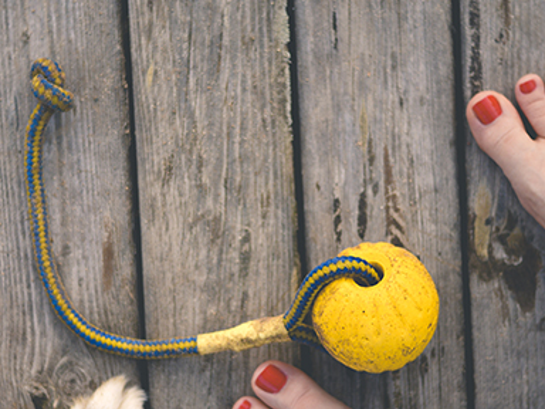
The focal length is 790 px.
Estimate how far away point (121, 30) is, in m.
0.480
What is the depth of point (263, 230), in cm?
48.0
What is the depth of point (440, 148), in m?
0.481
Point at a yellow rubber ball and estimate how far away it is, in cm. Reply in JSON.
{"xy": [378, 311], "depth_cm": 41.4}
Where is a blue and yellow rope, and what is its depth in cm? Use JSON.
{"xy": [169, 347], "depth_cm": 45.7}
